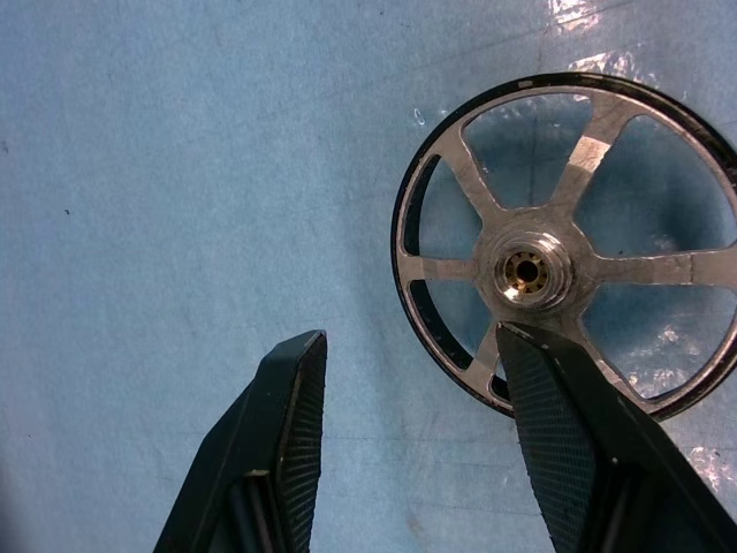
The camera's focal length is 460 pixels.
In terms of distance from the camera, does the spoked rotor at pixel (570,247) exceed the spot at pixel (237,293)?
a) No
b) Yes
a
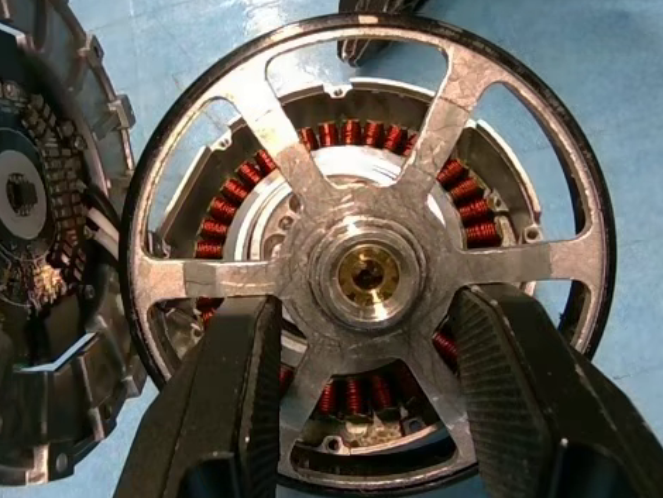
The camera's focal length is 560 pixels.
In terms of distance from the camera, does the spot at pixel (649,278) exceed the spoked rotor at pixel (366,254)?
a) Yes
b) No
a
